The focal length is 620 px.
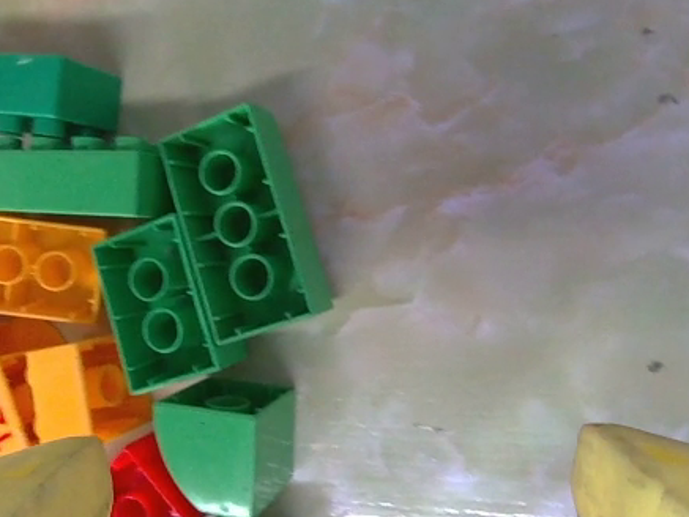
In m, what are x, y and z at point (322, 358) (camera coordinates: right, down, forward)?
(-0.007, 0.031, 0.193)

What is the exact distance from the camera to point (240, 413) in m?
0.17

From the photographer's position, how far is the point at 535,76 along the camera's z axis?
0.567ft

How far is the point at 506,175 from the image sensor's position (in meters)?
0.18

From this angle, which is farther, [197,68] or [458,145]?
[197,68]

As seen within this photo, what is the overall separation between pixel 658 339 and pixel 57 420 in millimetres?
173

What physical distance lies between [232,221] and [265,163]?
0.02 m

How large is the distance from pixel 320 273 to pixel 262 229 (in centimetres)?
2.3

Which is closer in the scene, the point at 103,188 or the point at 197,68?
the point at 103,188

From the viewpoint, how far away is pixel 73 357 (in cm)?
18.1

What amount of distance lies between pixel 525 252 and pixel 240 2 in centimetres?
12.1

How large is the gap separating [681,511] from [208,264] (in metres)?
0.14

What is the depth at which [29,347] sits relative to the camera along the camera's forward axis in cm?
21.1

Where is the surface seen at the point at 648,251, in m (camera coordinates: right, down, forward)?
(0.082, -0.002, 0.167)

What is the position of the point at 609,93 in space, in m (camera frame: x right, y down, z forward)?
(0.073, -0.045, 0.168)

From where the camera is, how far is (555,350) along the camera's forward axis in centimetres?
17.4

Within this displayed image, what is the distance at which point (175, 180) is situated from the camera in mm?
179

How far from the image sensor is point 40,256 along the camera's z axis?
199mm

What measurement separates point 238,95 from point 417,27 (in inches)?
2.40

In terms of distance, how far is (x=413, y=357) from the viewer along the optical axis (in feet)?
0.61
